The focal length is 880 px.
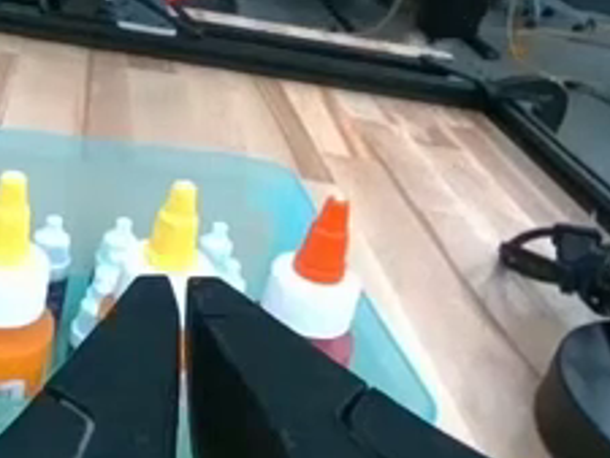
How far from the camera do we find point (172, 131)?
1.940ft

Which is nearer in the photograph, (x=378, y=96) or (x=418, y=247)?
(x=418, y=247)

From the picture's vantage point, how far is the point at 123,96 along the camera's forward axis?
2.053 ft

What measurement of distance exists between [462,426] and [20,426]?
34.5 centimetres

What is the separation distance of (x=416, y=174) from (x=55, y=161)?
1.025ft

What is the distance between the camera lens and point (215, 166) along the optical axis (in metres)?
0.401

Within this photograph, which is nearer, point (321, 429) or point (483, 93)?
point (321, 429)

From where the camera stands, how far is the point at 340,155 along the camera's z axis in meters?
0.627

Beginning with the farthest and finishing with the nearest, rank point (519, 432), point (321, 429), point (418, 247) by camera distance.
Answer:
point (418, 247) > point (519, 432) > point (321, 429)

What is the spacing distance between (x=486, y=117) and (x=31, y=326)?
24.19 inches

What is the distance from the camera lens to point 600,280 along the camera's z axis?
46.5 centimetres

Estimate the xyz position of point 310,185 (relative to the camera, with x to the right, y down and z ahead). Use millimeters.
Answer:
(1, -28, 572)

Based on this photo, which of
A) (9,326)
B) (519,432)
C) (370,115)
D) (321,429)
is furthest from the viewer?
(370,115)

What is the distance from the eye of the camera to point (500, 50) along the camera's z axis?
159.07 inches

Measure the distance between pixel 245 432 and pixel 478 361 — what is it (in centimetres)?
37.1

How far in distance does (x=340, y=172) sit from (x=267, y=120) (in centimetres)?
8.6

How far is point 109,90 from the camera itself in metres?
0.630

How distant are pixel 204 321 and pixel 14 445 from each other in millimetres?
31

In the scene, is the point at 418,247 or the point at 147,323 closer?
the point at 147,323

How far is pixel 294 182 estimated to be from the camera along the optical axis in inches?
15.76

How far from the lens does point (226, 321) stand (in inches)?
3.65

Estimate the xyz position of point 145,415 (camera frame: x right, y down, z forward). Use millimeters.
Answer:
(-13, 15, 70)

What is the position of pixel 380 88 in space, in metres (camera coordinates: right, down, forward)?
(0.061, -0.121, 0.777)
